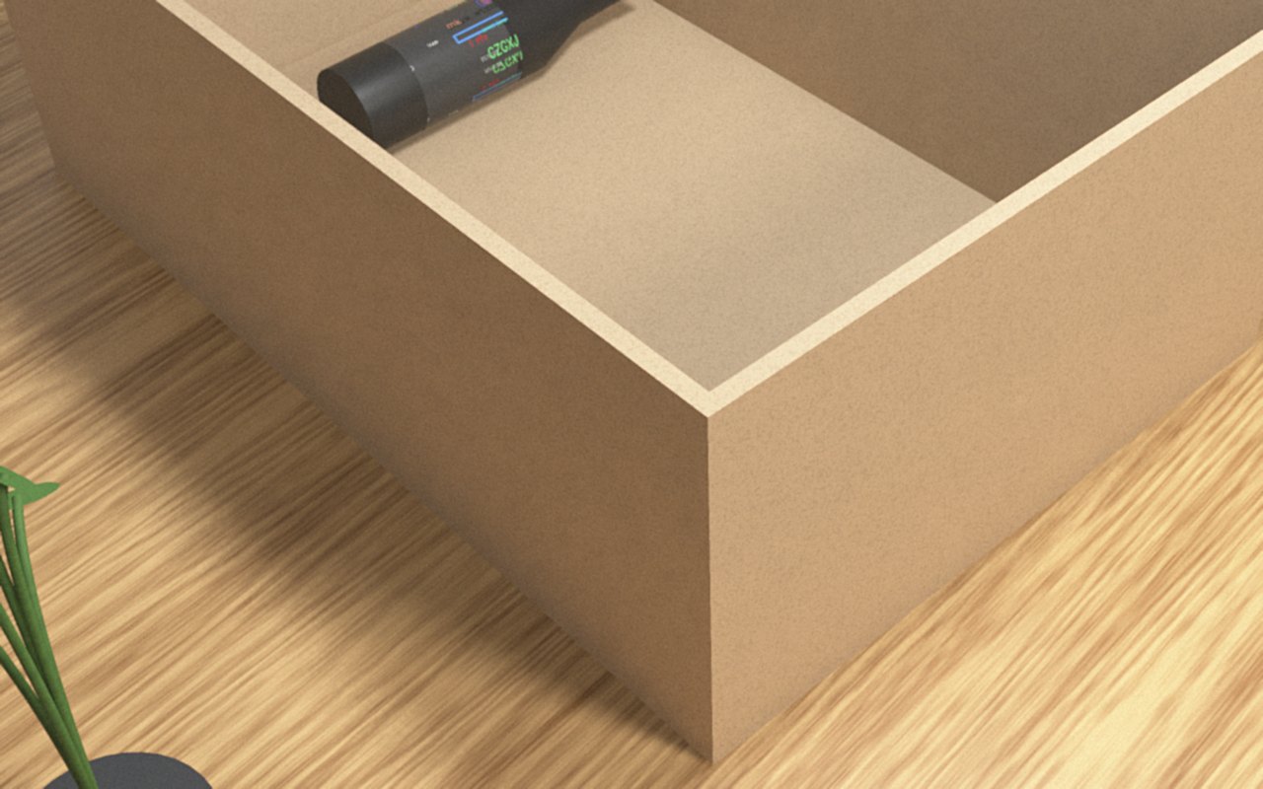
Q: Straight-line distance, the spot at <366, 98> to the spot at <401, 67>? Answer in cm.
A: ~3 centimetres
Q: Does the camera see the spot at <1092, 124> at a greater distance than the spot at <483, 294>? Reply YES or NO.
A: YES
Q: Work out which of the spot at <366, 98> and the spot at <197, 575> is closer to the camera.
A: The spot at <197, 575>
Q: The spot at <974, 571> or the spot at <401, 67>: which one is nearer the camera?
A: The spot at <974, 571>
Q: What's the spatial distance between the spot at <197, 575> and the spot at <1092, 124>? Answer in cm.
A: ~53 centimetres
